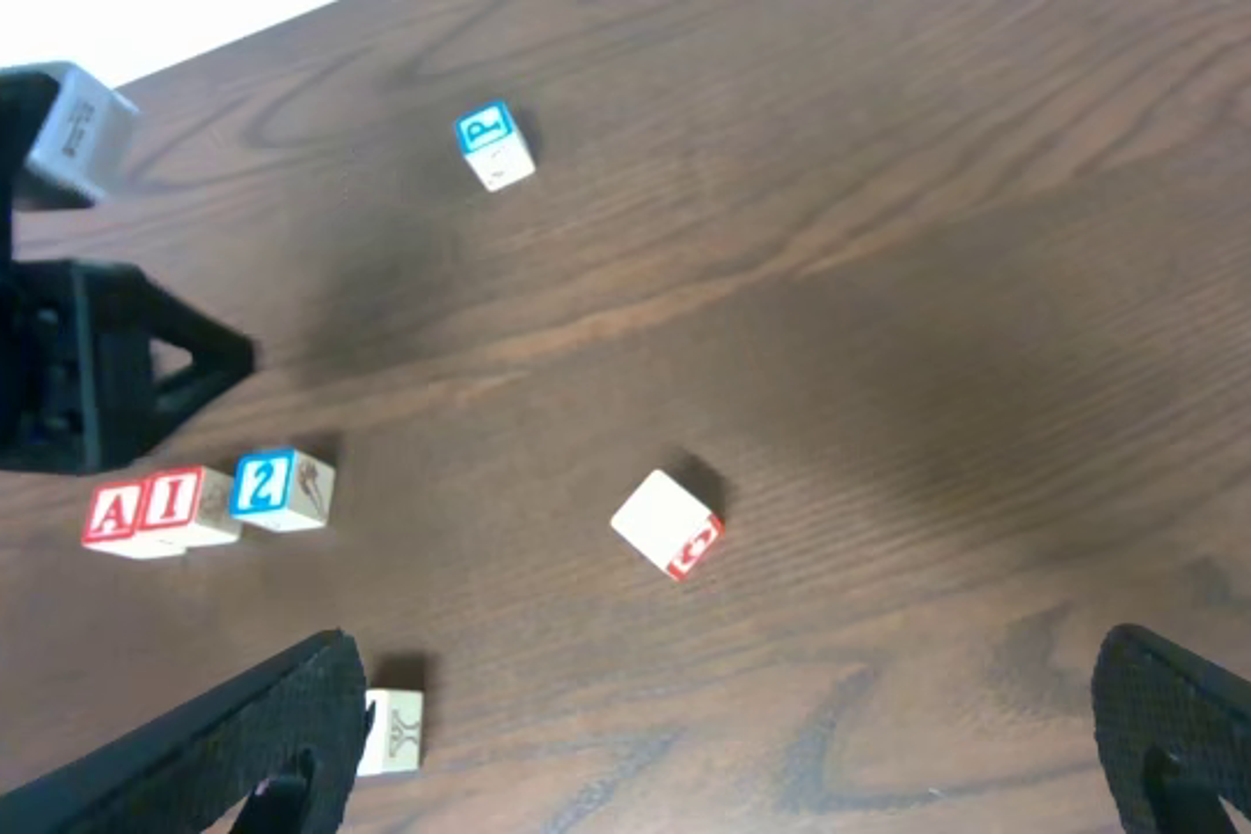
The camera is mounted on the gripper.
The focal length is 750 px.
Prompt: Measuring horizontal pixel position from the image's left edge, is the red-and-white block @ (666,522) farther from that edge than the red-lettered block @ (114,536)?
Response: Yes

Prompt: For a person standing opposite the camera and facing it, which side of the red-and-white block @ (666,522) is the red-lettered block @ (114,536) on from their point of view, left or right?
Response: Right

